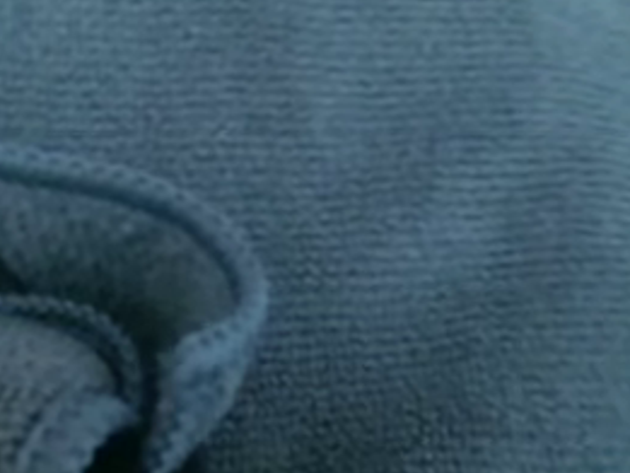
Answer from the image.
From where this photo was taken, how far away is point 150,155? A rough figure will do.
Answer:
around 138 millimetres
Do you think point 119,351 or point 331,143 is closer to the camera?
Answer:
point 119,351
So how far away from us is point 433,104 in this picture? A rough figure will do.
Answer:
around 161 millimetres
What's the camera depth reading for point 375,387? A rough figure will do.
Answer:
around 142 millimetres
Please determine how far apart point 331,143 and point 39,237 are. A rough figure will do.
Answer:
around 52 millimetres
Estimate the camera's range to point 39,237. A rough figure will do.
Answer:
around 123 millimetres
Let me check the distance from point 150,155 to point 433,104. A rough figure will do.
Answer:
around 51 millimetres
